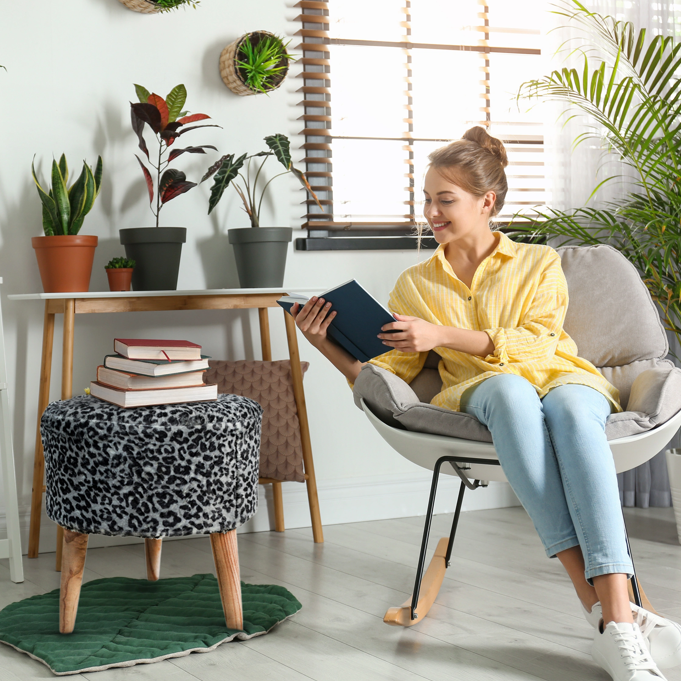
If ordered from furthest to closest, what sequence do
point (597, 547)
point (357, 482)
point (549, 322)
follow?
point (357, 482) → point (549, 322) → point (597, 547)

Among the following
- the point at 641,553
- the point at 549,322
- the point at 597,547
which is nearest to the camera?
the point at 597,547

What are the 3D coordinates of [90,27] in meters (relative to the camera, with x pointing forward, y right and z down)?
(2.64, -0.75, -0.93)

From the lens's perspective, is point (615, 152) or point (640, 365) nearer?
point (640, 365)

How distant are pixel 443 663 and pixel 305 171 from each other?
1716 mm

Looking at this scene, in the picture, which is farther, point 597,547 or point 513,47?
point 513,47

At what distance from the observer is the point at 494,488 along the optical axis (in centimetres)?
313

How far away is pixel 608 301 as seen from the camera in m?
2.18

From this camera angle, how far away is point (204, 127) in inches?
109

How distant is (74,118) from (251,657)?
168cm

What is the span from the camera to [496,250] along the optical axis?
2075 millimetres

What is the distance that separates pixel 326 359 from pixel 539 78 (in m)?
1.29

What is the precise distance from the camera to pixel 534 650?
172 centimetres

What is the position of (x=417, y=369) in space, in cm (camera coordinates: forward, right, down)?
(212, 18, 7)

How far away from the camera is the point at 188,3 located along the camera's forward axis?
2.74 m

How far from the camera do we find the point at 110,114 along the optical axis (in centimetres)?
266

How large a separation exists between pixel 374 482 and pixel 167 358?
1.34 m

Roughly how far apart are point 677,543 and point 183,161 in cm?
187

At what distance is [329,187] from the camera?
291cm

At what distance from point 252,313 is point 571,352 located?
116 centimetres

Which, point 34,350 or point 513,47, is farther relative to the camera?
point 513,47

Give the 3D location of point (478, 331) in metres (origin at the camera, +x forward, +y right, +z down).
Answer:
(1.95, 0.30, -0.02)

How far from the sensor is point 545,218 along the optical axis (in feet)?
10.4
